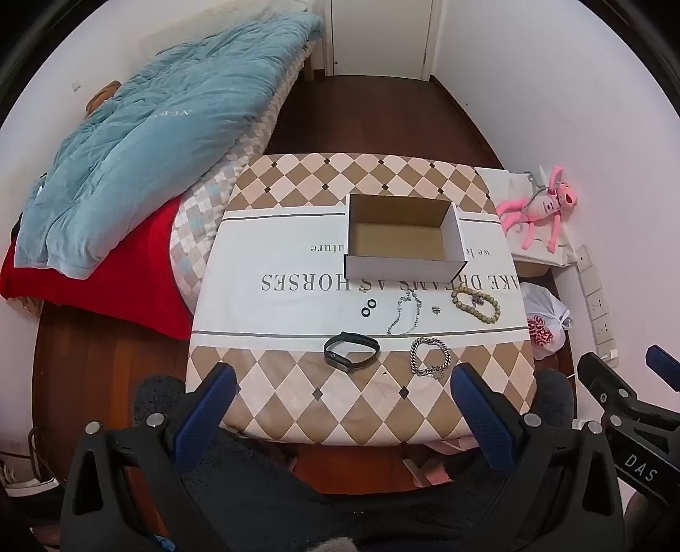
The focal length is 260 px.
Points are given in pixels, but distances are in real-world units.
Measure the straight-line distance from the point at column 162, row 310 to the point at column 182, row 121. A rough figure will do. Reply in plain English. distance from the point at column 162, row 310 to the point at column 182, row 121 is roughly 0.43 m
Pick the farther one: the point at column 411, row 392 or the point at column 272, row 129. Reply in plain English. Comparing the point at column 411, row 392 with the point at column 272, row 129, the object at greater depth is the point at column 272, row 129.
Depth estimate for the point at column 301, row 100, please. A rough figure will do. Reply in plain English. The range from the camera to the point at column 301, row 100 is 1.51 m.
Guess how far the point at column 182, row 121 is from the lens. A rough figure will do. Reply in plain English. By my estimate, the point at column 182, row 121 is 0.39 m from the camera.
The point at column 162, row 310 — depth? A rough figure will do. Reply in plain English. The z-distance from the camera to the point at column 162, row 310 is 0.50 m.
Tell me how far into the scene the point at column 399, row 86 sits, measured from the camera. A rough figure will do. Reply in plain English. The camera depth at the point at column 399, row 86 is 1.64 m.
